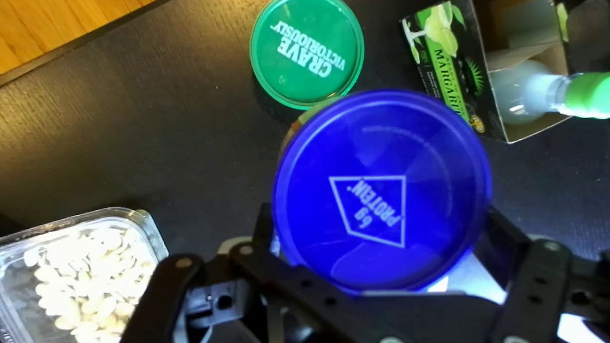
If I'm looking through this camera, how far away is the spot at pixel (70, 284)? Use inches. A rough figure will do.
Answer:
12
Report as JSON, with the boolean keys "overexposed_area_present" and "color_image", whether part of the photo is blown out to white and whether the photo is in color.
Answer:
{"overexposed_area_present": true, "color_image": true}
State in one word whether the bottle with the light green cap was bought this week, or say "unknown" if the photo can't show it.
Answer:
Unknown
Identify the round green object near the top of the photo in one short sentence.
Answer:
It is a green lid, apparently on a container.
